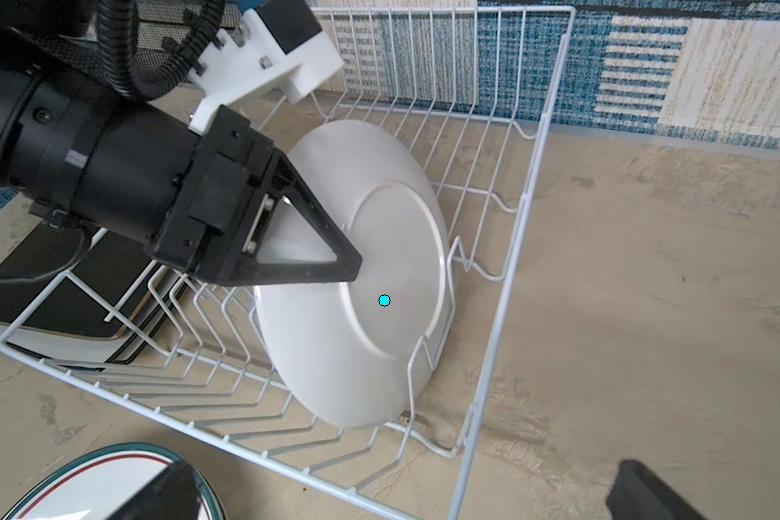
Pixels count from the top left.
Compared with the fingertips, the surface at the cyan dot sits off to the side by 1 centimetre left.
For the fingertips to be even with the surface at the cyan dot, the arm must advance 17 centimetres.
